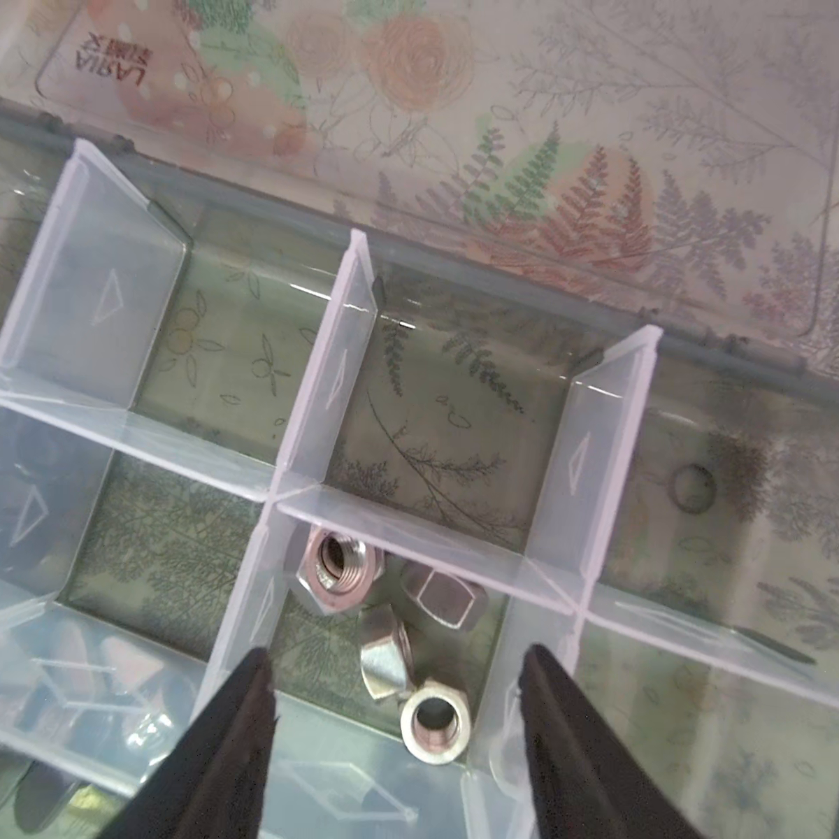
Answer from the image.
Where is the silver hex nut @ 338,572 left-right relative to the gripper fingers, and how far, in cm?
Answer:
1.7 centimeters left
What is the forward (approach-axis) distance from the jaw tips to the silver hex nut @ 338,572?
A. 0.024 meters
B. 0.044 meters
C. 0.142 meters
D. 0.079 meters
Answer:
B
